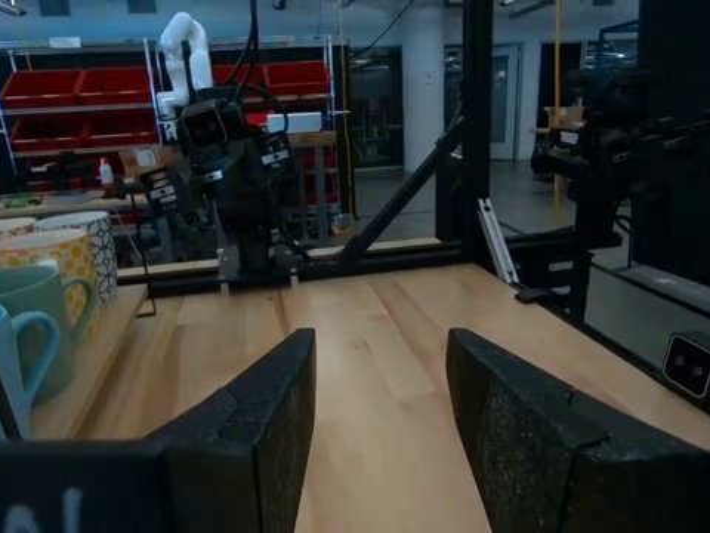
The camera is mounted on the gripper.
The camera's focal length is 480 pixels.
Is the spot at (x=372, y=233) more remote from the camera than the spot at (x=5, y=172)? No.
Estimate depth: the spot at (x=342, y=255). 0.795 metres.
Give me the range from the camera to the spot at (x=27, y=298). 0.351 metres.
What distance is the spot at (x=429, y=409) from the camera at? 0.432 metres.
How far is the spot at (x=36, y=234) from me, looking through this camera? 0.492 metres.
